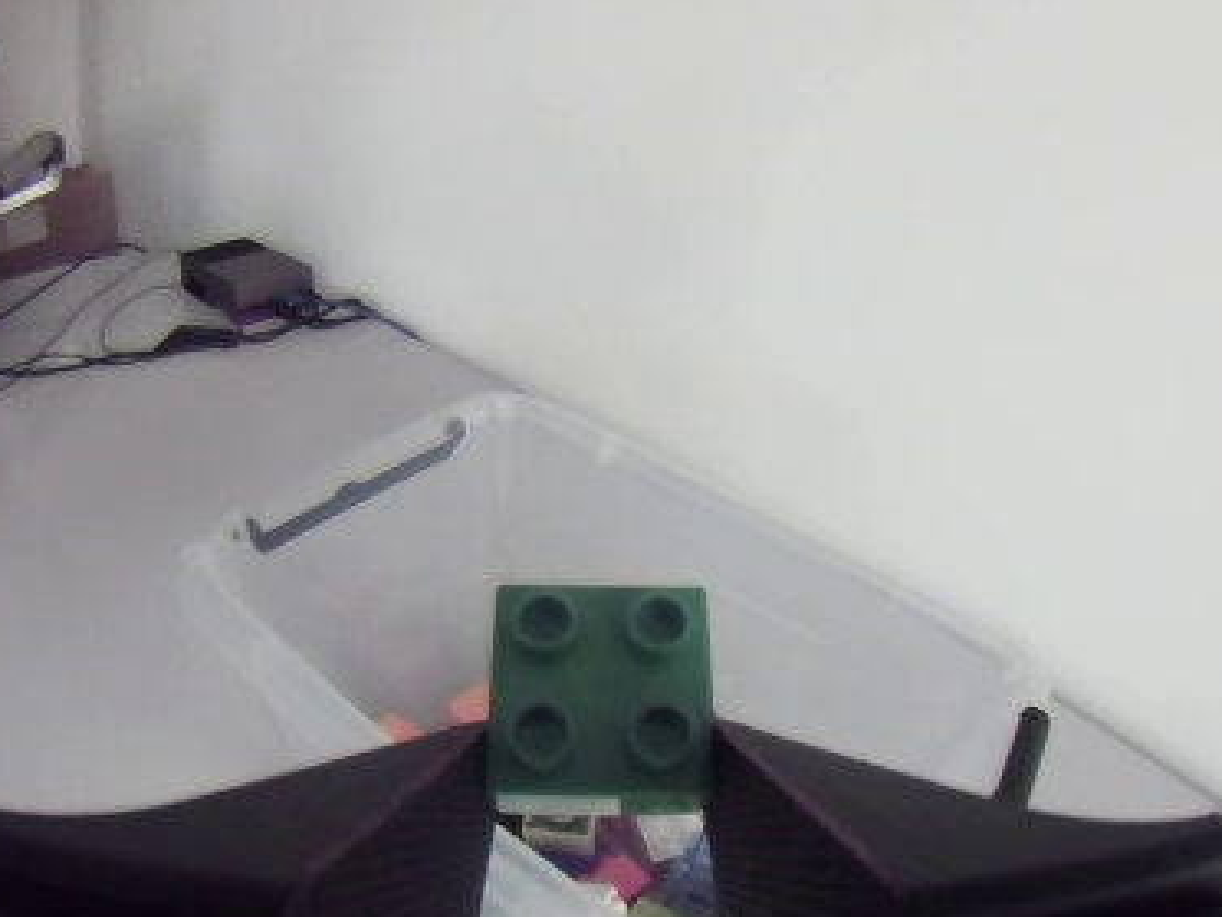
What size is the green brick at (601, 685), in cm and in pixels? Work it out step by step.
Physical size ~ 3.2 cm
Endpoints: (601, 589), (601, 813)
Apparent size = 813 - 589 = 224 px
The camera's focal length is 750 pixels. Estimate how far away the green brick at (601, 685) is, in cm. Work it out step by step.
Depth = focal length * physical size / apparent size = 750 * 3.2 / 224 = 10.7 cm
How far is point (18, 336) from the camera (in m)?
0.796
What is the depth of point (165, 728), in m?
0.374
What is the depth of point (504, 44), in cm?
59.1
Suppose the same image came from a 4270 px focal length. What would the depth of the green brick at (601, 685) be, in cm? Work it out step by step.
Depth = focal length * physical size / apparent size = 4270 * 3.2 / 224 = 61.0 cm
